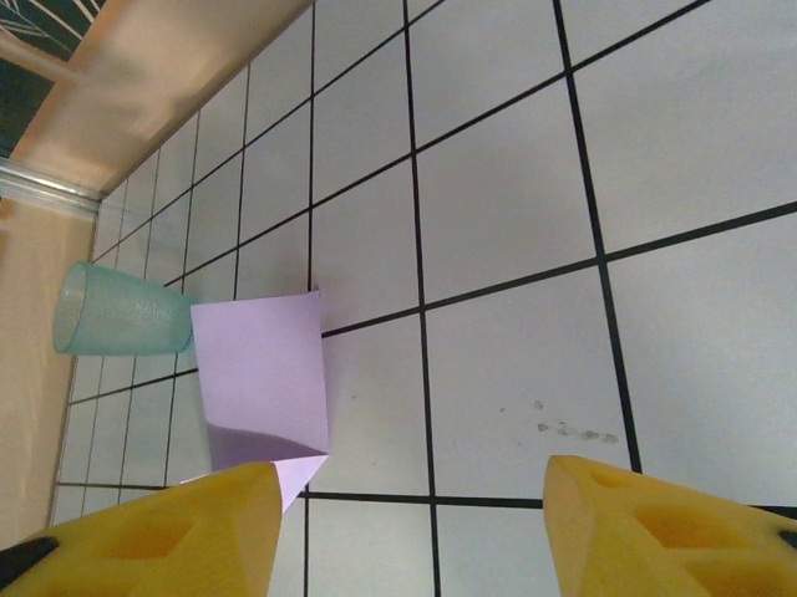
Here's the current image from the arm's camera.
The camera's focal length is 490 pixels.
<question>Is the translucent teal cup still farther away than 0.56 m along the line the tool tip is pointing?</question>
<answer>No.</answer>
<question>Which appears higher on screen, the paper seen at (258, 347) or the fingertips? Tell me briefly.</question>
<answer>In the picture, the paper seen at (258, 347) appears higher than the fingertips.</answer>
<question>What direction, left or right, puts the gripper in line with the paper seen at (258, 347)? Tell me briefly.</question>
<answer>Left for the paper.</answer>
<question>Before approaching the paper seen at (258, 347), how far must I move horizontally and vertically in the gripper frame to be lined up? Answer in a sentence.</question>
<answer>The gripper should go 0.093 m to the left and 0.095 m down.</answer>
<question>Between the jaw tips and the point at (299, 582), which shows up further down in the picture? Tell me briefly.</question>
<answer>The point at (299, 582) is further down in the picture.</answer>
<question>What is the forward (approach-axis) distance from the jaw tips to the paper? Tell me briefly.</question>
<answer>Approximately 0.204 m.</answer>
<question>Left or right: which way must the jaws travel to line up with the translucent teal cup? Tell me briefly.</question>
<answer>Left, as far as I can tell.</answer>
